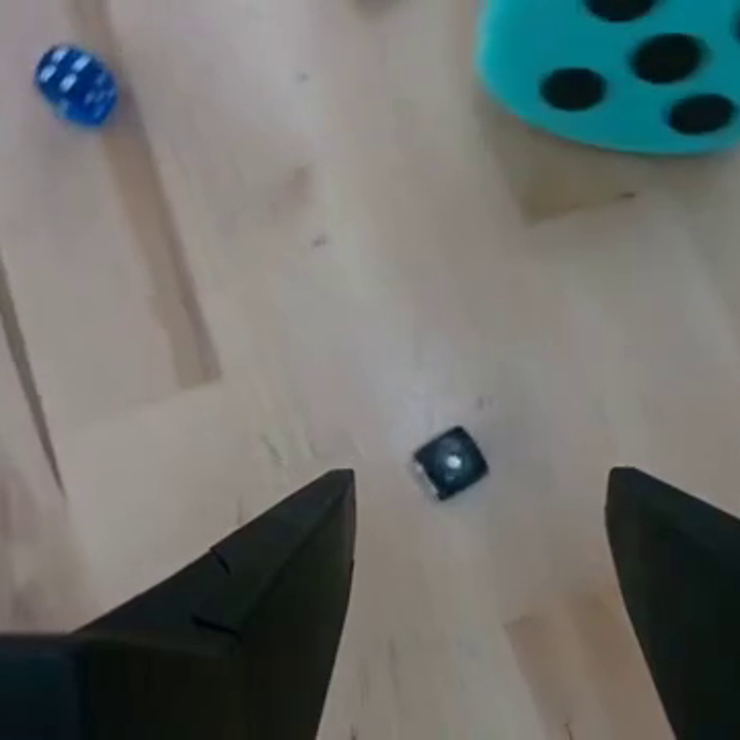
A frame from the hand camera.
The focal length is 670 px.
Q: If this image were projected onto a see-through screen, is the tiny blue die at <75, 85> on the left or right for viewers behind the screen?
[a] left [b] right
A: b
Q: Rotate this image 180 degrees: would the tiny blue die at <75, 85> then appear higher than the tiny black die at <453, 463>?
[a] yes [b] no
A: b
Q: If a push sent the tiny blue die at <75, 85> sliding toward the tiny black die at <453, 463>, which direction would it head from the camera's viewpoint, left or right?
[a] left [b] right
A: b
